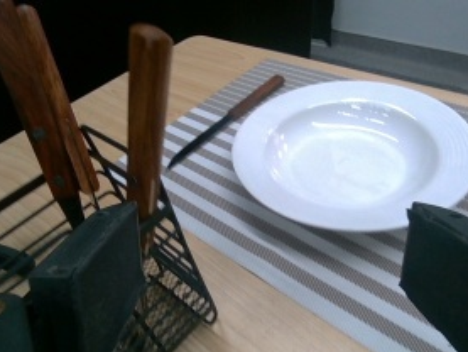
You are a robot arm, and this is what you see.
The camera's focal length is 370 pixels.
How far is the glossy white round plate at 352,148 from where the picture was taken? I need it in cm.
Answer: About 36.7 cm.
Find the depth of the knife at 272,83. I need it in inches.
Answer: The camera is 18.6 in from the knife at 272,83.
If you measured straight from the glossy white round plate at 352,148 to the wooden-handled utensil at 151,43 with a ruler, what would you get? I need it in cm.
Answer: Just about 28.4 cm.
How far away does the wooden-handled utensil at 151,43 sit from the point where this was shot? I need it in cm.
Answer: Its depth is about 12.1 cm.
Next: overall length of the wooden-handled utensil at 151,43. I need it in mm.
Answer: It's about 79 mm long.
